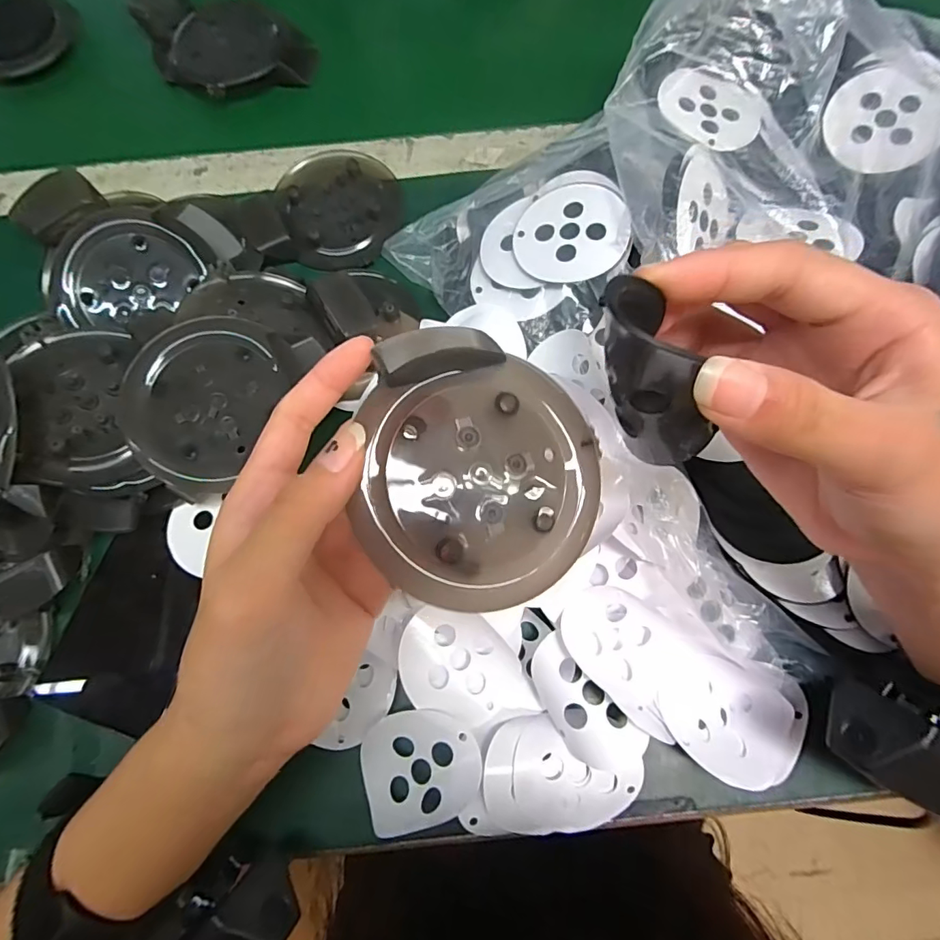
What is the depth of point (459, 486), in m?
0.17
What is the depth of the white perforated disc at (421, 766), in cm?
22.5
